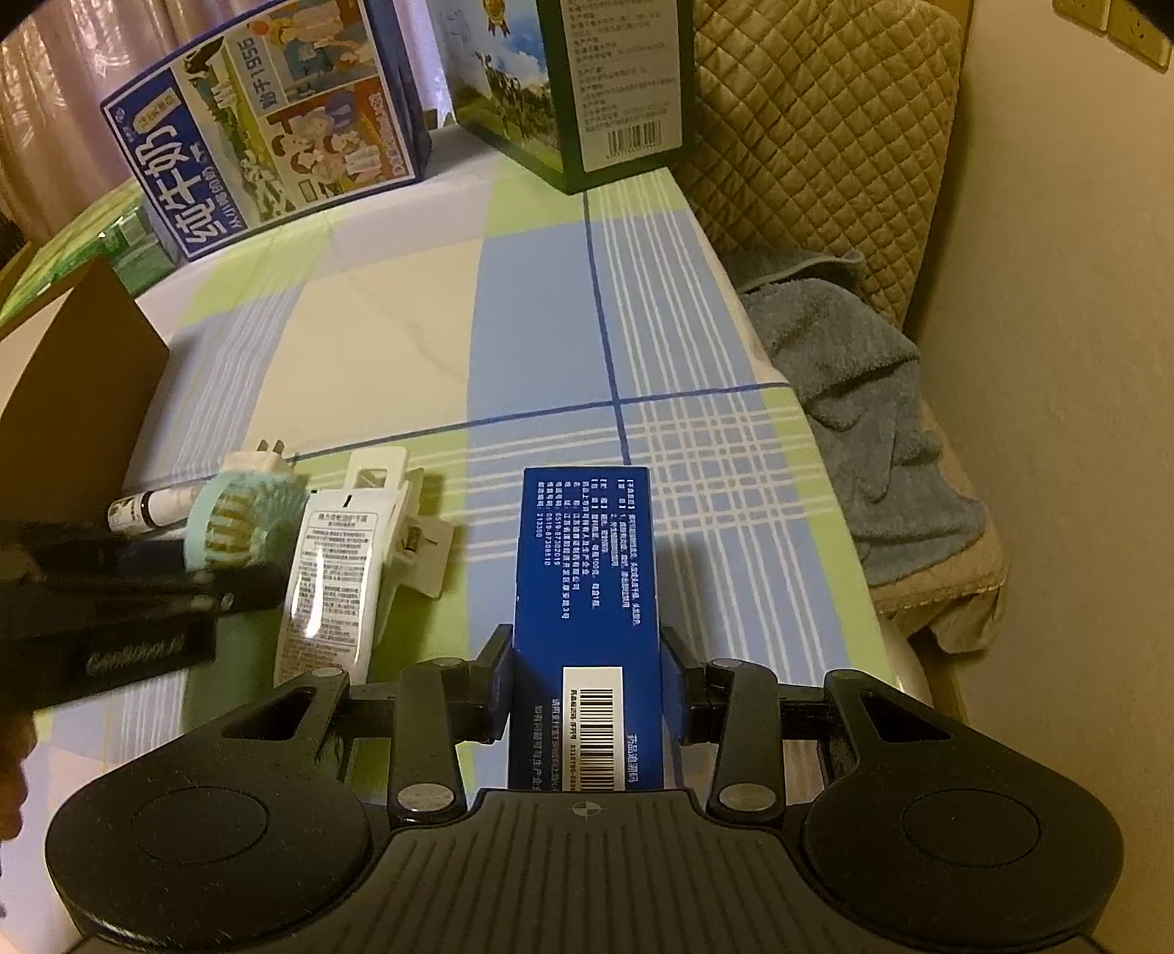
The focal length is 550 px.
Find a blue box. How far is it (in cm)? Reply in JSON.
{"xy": [588, 579], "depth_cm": 13.8}
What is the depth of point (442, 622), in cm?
22.3
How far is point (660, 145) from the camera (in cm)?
37.7
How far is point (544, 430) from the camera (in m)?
0.269
